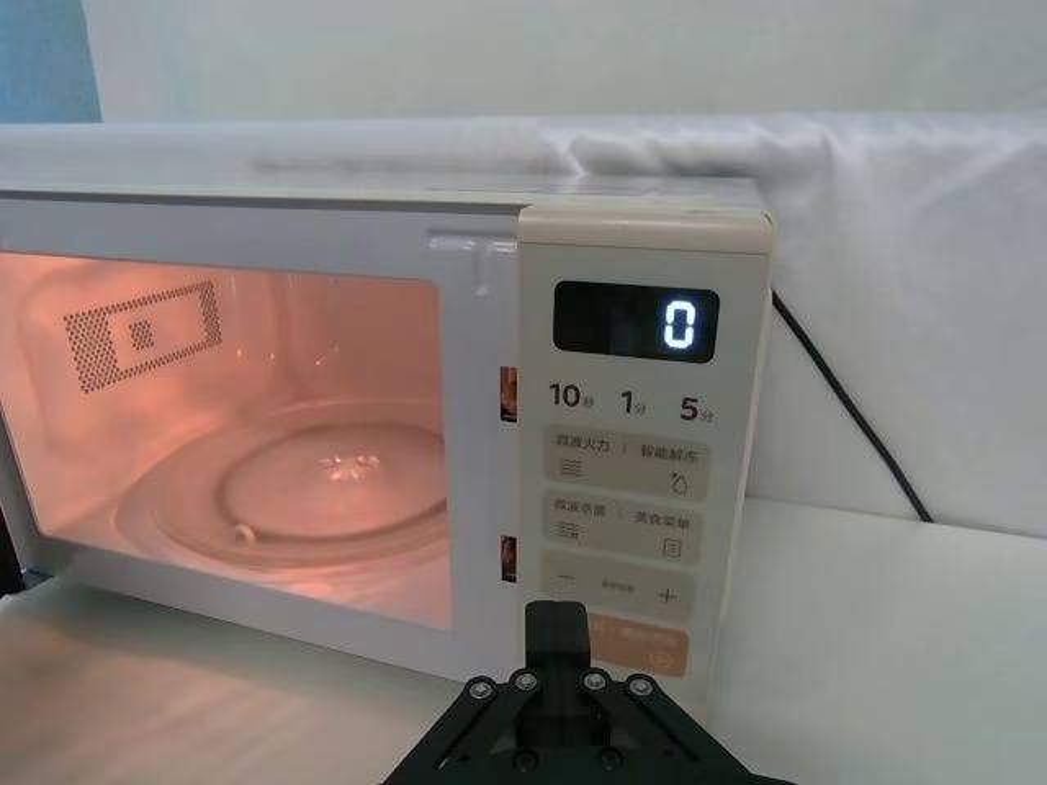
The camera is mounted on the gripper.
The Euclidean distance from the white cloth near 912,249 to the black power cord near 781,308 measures 0.091 meters.
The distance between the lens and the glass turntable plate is 0.441 meters.
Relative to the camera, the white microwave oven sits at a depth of 0.547 meters.
